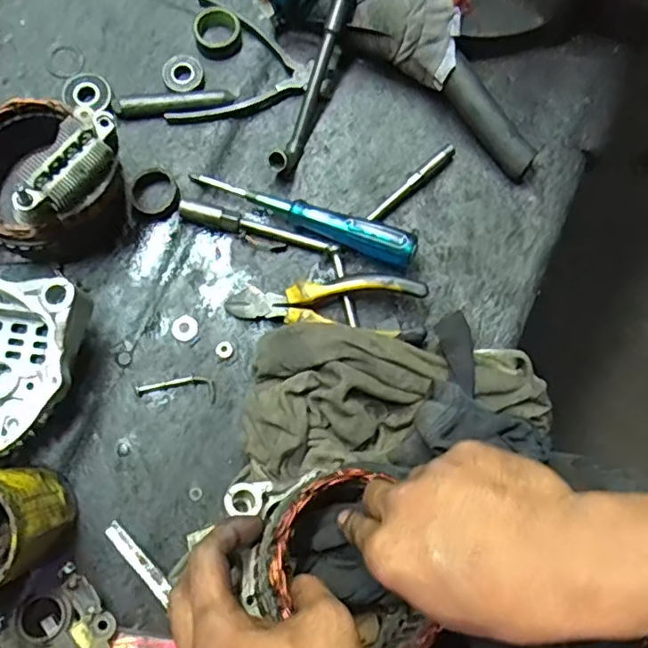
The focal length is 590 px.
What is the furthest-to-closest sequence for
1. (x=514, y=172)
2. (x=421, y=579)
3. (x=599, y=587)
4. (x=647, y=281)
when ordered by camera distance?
(x=647, y=281) → (x=514, y=172) → (x=421, y=579) → (x=599, y=587)

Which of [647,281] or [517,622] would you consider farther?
[647,281]

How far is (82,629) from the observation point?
1.371 feet

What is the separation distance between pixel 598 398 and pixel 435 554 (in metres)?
1.361

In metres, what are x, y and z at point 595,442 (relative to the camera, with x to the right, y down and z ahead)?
(0.666, 0.292, 1.462)

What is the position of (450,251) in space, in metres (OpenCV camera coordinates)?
(0.107, -0.061, 0.500)

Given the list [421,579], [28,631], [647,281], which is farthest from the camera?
[647,281]

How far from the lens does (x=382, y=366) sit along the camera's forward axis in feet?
1.439

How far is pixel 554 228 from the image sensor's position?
0.508 meters

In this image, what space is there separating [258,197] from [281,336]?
119 mm

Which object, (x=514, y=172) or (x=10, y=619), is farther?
(x=514, y=172)

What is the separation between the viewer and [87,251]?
474 millimetres

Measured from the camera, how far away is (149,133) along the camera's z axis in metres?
0.509

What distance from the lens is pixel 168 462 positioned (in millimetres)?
462

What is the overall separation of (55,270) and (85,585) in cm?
24.5

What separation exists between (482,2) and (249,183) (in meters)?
0.251

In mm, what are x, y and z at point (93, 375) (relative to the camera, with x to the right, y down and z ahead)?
(-184, 41, 472)

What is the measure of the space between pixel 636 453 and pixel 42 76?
4.780 ft

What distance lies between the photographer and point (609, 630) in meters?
0.235

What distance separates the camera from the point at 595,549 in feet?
0.797

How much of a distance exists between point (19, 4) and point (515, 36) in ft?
1.455

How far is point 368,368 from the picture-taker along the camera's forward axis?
435 millimetres
